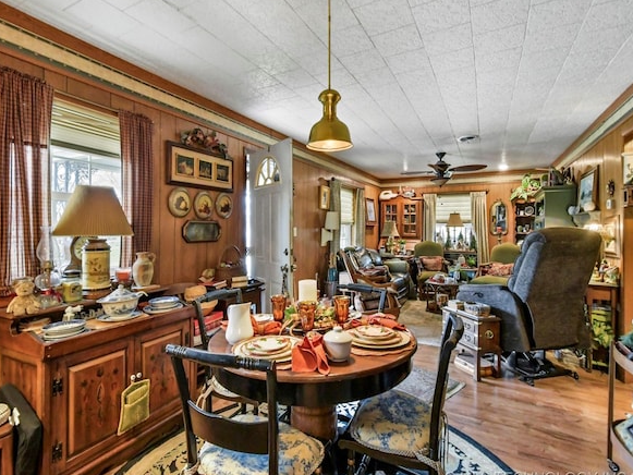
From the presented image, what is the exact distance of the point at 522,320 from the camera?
117 inches

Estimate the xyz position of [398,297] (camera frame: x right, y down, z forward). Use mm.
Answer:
(1405, 1036, 5705)

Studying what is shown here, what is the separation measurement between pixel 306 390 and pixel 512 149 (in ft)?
18.4

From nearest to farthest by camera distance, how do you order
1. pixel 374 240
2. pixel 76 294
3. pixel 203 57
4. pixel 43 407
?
pixel 43 407
pixel 76 294
pixel 203 57
pixel 374 240

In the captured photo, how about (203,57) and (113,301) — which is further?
(203,57)

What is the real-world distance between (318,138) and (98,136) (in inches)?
67.0

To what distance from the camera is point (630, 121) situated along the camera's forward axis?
304 cm

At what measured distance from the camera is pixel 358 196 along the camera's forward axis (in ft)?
23.2

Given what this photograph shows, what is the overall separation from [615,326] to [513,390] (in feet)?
4.32

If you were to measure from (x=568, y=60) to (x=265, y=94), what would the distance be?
251 centimetres

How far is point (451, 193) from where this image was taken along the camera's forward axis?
7905 mm

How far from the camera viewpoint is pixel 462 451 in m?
2.07

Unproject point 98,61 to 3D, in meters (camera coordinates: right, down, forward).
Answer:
(-1.56, -1.26, 2.37)

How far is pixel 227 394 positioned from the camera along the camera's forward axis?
2.10 metres

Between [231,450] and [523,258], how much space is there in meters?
2.80

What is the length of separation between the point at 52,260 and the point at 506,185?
316 inches

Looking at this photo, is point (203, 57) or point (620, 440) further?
point (203, 57)

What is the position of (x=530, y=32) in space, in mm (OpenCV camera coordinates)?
(1401, -1347, 2143)

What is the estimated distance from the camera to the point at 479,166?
4.73 m

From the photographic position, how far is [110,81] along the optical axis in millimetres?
2461

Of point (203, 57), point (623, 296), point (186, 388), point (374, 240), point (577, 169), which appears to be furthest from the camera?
point (374, 240)

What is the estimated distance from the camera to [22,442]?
1609 millimetres

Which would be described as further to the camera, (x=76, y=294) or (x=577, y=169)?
(x=577, y=169)
